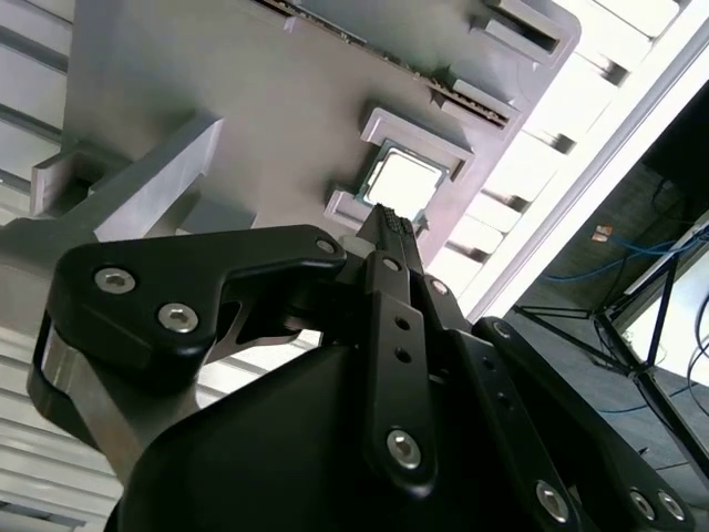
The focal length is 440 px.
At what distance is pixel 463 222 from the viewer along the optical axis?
263 mm

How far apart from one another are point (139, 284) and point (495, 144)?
0.202 metres

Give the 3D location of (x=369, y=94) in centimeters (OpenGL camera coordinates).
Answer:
(0.8, 8.4, -21.8)

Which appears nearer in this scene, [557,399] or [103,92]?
[557,399]

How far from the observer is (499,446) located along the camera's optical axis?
0.239ft

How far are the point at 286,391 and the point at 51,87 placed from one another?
23.9cm

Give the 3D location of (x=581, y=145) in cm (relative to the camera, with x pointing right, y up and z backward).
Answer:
(12.4, 6.4, -23.7)

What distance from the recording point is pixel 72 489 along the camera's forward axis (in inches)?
16.84

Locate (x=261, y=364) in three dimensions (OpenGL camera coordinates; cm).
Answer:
(-6.9, -7.5, -32.8)

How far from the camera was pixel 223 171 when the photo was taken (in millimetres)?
241

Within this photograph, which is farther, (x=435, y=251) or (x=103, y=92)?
(x=435, y=251)

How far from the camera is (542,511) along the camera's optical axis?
0.063m

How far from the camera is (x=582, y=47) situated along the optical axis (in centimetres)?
21.1

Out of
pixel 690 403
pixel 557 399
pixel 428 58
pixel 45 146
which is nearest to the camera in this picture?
pixel 557 399

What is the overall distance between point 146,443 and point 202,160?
0.619 ft

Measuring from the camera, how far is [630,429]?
1679mm

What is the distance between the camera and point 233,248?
9.7cm

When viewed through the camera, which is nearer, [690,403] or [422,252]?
[422,252]

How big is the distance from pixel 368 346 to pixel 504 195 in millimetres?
198

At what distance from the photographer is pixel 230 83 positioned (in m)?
0.217

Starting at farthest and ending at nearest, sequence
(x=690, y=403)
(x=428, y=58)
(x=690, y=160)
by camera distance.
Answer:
(x=690, y=403), (x=690, y=160), (x=428, y=58)

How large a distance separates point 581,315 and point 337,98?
50.78 inches

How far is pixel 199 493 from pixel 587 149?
0.830ft
